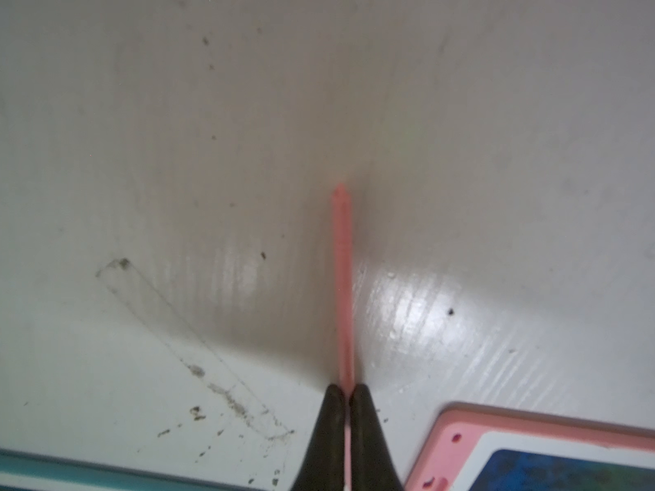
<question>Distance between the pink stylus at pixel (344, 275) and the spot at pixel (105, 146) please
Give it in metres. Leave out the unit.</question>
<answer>0.068</answer>
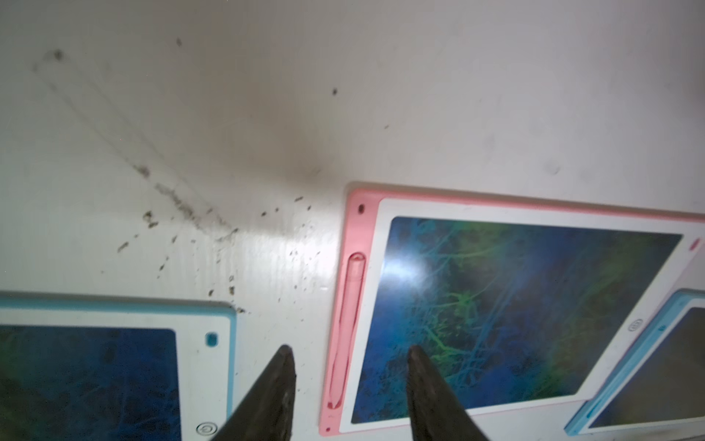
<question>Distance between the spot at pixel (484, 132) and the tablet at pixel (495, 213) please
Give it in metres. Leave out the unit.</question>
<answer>0.045</answer>
